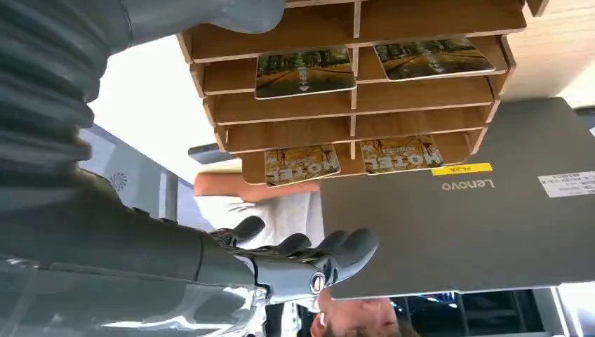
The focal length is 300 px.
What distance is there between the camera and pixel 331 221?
356 millimetres

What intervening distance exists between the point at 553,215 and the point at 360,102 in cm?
28.2

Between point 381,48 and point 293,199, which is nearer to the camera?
point 381,48

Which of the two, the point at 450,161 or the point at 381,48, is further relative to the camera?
the point at 450,161

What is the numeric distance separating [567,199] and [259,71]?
37.8 cm

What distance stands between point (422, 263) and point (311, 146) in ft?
0.612

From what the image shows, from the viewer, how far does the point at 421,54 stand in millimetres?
170

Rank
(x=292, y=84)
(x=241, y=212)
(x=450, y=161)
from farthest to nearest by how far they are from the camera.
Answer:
(x=241, y=212)
(x=450, y=161)
(x=292, y=84)

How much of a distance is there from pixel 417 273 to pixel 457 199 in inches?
4.10

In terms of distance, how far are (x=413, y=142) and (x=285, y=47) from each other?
117 millimetres

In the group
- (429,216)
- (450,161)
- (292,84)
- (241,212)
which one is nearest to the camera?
(292,84)

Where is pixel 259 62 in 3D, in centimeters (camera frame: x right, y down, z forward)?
(-2.3, -6.5, 18.2)

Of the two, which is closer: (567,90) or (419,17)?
(419,17)

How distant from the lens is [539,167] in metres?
0.367

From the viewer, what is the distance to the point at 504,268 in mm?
308

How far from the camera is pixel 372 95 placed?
0.218 m

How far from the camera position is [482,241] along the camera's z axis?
32.6 cm

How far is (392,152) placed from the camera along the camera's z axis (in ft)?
0.735

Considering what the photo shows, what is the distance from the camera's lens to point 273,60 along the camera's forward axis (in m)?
0.181

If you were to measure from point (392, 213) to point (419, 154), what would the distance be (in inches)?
5.98

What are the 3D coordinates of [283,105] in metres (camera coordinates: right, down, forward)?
(-0.011, -0.048, 0.222)

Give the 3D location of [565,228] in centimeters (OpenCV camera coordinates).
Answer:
(28.7, 6.2, 32.3)

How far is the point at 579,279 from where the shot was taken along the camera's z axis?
29.5cm
